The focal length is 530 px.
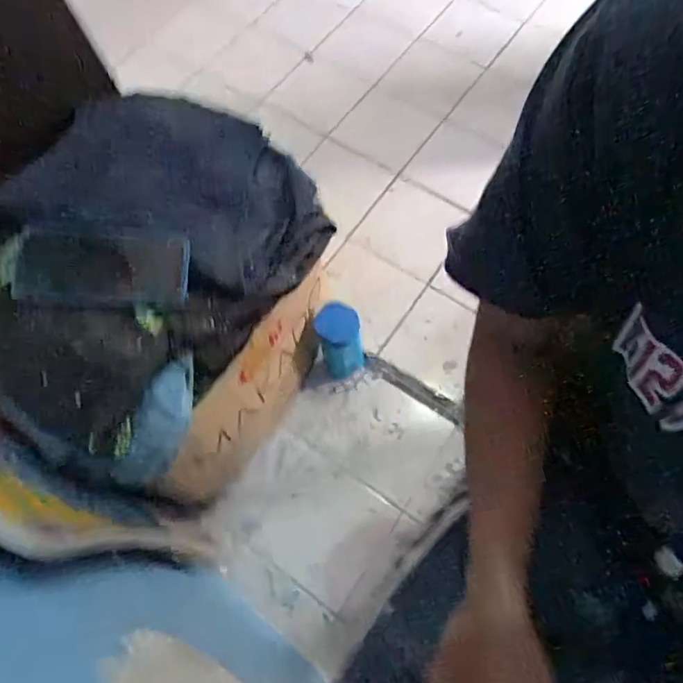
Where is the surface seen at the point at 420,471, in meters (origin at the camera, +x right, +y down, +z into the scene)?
(0.140, 0.231, 0.938)

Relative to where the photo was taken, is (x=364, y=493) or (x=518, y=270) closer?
(x=518, y=270)

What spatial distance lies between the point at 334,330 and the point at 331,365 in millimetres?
167

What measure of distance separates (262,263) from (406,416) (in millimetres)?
471

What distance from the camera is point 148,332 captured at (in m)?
0.55

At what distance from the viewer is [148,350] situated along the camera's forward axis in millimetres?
552

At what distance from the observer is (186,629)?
2.483 feet

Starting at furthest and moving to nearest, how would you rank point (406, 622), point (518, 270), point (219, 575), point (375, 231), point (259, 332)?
point (375, 231), point (219, 575), point (259, 332), point (406, 622), point (518, 270)

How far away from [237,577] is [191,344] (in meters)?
0.48

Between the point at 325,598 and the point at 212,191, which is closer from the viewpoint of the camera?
the point at 212,191

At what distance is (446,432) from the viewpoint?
95.8 centimetres

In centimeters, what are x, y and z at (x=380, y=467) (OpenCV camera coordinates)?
(6.9, 22.6, 94.6)

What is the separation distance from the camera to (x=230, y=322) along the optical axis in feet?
1.99

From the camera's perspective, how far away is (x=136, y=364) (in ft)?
1.80

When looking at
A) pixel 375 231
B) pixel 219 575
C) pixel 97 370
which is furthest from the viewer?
pixel 375 231

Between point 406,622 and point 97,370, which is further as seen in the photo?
point 97,370

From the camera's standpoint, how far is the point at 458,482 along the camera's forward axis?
0.92 meters

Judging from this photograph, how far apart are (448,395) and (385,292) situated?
250 millimetres

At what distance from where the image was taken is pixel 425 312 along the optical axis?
1078 mm

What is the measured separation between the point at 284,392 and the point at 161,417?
1.139ft

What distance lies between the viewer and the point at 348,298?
3.535 ft

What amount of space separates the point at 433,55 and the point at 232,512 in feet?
3.98

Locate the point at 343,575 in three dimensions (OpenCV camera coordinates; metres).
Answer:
(0.003, 0.388, 0.876)
